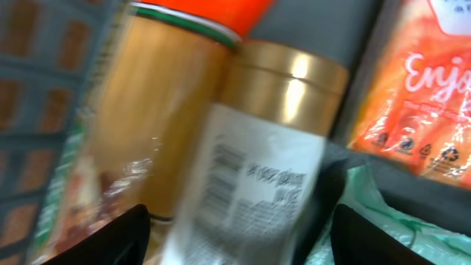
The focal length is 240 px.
Question: A tight bounding box around the orange packet at (419, 81) must grow to also include the jar at (258, 147). Which side edge has to be pushed outward, the right or left one?
Answer: left

Question: Trimming the image from the top edge downward, which of the orange packet at (419, 81) or the jar at (258, 147) stays visible longer?
Answer: the jar

Question: To shrink the gap between the jar at (258, 147) and the orange packet at (419, 81), which way in the picture should the jar at (258, 147) be slid, left or right?
Answer: right

Question: If the picture loses rows of pixels from its bottom, does the jar at (258, 147) outlast the orange packet at (419, 81)?
Answer: no

